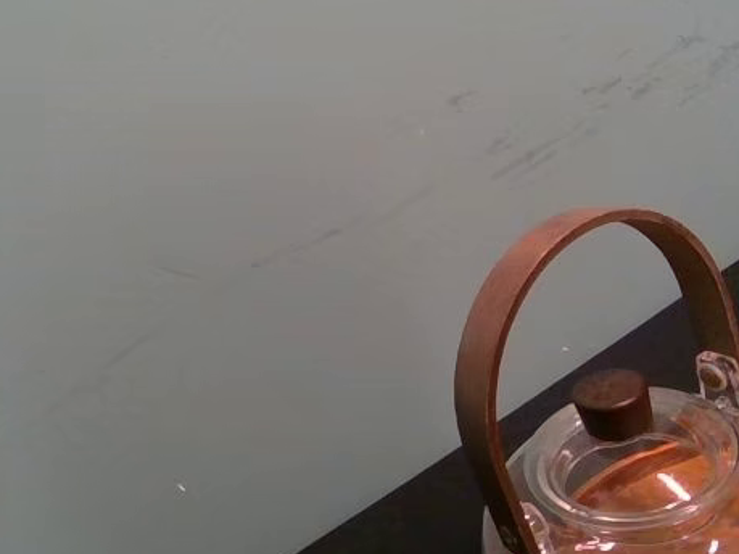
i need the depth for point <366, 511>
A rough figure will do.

It's about 420 millimetres away.

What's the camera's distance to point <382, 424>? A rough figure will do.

I'd estimate 424 millimetres.

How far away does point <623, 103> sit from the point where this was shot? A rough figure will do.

Point <623, 103> sits about 453 millimetres away.

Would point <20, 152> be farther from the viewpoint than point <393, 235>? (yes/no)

no

